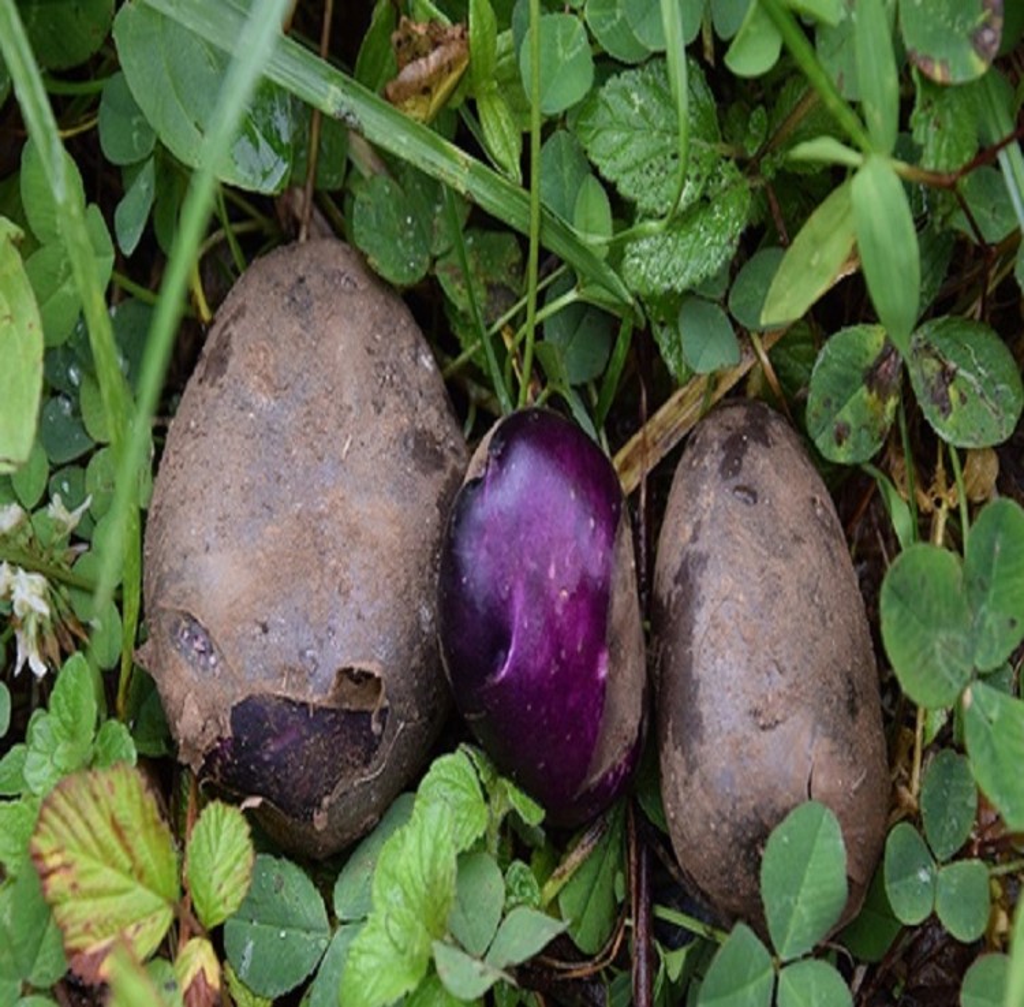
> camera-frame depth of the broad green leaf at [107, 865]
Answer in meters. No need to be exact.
0.33 meters.
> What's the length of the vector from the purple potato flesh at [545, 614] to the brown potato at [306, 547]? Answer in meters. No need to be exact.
0.04 meters.
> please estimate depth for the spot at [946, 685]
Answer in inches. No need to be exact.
13 inches.
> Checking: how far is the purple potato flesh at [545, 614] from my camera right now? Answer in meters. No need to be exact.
0.34 meters.
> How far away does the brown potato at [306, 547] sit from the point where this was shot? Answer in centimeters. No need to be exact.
35 centimeters.
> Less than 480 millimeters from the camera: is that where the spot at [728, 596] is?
Yep.
